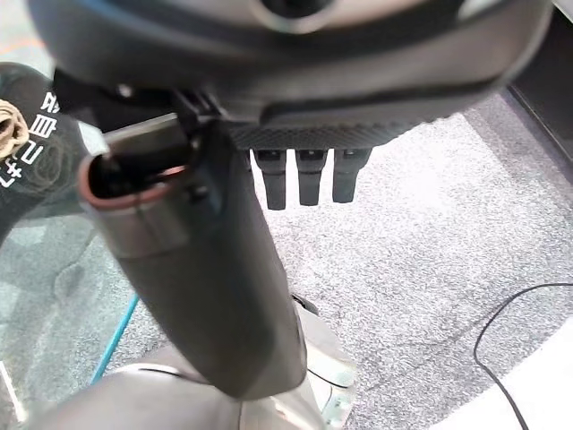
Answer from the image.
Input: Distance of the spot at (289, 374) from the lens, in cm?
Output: 9.9 cm
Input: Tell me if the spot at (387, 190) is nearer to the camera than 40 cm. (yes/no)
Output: no
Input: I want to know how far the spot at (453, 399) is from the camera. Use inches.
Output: 20.3 in
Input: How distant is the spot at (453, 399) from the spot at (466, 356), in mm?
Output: 85 mm
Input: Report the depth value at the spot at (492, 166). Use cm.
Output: 61.3 cm
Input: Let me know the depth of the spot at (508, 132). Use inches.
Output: 24.9 in
